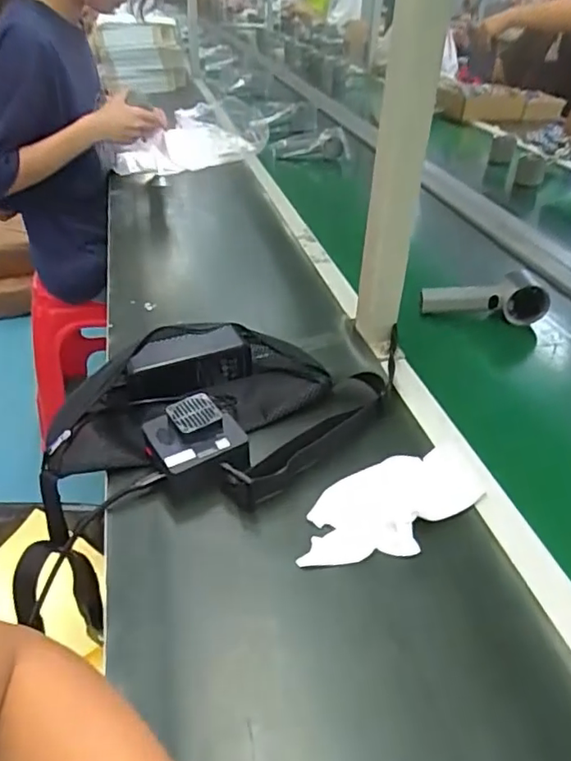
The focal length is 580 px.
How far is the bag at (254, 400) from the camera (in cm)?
56.2
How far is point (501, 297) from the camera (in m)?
0.745
